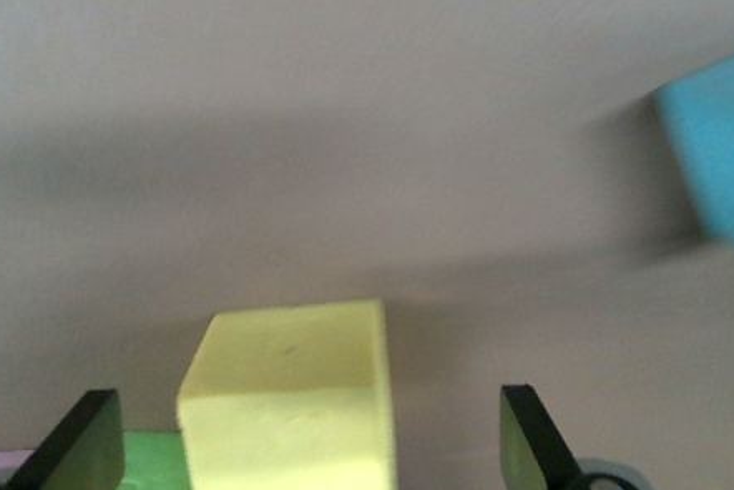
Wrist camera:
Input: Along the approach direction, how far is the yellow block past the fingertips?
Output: About 1.9 centimetres.
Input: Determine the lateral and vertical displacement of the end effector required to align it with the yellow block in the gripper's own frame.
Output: The move is 1.0 centimetres to the left and 1.3 centimetres down.
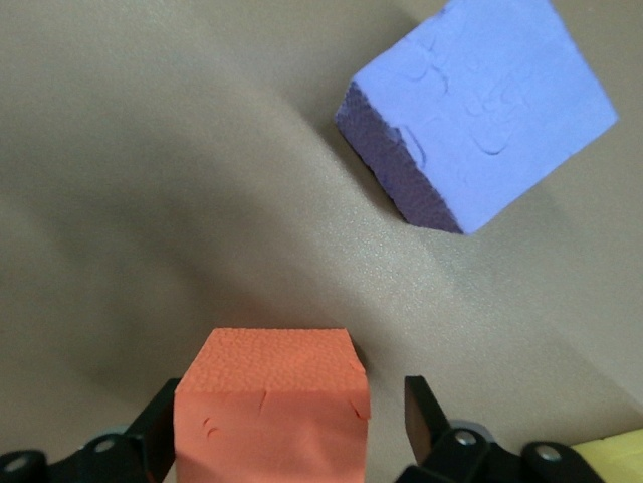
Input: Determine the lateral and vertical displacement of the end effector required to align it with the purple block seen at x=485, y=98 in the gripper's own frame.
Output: The move is 5.7 centimetres to the right and 10.7 centimetres up.
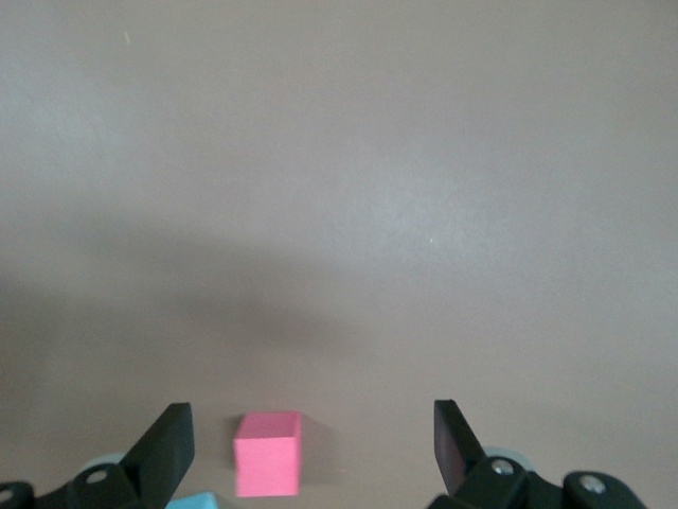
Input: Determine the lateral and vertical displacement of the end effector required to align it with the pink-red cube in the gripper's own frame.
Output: The move is 5.9 centimetres to the left and 14.8 centimetres down.
